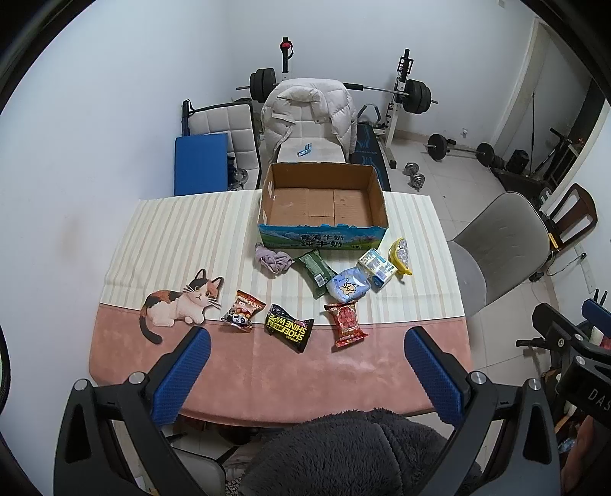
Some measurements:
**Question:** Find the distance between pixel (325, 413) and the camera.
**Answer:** About 45.7 centimetres.

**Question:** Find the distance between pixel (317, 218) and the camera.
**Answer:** About 70.8 centimetres.

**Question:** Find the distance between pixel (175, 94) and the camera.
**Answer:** About 81.1 centimetres.

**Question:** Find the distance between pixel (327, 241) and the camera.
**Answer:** About 61.7 centimetres.

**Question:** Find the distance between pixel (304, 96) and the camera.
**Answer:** About 112.9 centimetres.

